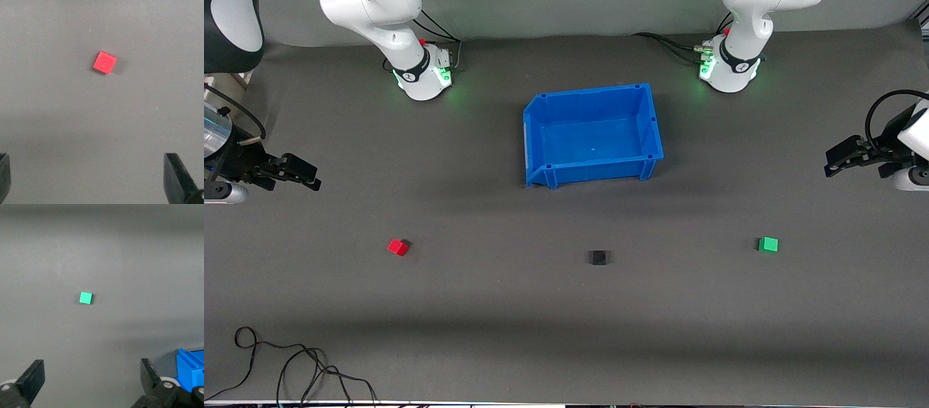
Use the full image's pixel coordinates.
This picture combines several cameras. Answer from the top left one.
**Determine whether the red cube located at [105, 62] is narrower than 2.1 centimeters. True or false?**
false

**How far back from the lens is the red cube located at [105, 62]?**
Relative to the camera, the red cube located at [105, 62] sits at a depth of 54.7 centimeters.

